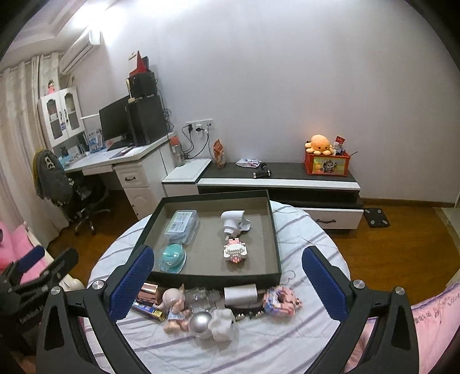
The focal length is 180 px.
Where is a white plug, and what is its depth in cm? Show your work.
Pixel: (234, 221)
Edges: (233, 210), (238, 235)
Apparent size = √((238 - 233)² + (235 - 210)²) = 25 px
Actual size ≈ 5.4 cm
Distance = focal length × actual size / apparent size = 180 × 5.4 / 25 = 38.9 cm
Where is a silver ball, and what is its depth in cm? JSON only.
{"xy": [201, 322], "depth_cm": 20.2}
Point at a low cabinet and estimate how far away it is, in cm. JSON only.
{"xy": [287, 178], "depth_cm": 115.8}
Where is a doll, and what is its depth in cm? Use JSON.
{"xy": [174, 309], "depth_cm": 22.4}
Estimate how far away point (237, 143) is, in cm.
141.1
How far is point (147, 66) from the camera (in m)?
1.03
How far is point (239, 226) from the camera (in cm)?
38.6
